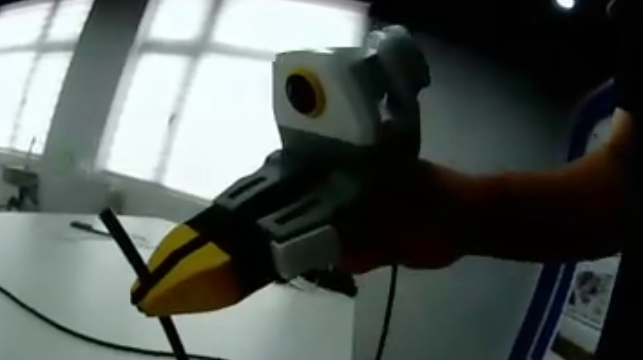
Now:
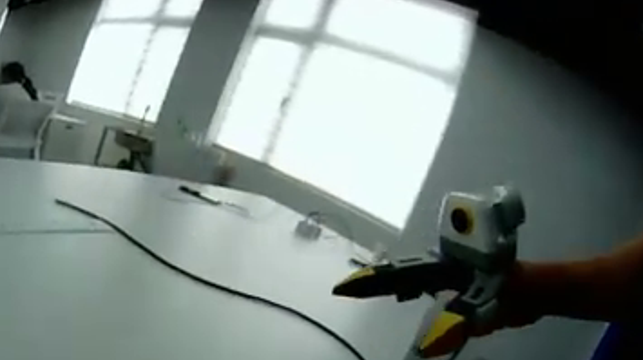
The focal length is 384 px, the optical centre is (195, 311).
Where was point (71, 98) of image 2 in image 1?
out of view
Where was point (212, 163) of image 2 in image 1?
[103, 191]
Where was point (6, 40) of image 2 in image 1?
out of view
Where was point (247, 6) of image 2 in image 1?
[130, 23]
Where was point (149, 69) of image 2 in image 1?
[33, 99]
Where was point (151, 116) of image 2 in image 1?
[37, 148]
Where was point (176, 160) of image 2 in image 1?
[66, 192]
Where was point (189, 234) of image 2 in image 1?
[82, 280]
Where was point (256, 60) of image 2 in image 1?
[141, 78]
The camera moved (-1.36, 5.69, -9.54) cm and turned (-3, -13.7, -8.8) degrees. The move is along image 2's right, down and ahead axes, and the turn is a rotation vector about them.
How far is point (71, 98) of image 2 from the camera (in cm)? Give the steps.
In image 1: out of view, so can't triangulate
Depth ≈ 440.6 cm
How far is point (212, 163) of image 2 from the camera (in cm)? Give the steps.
In image 1: (103, 191)
Lens distortion: too large to triangulate
Depth ≈ 208.9 cm
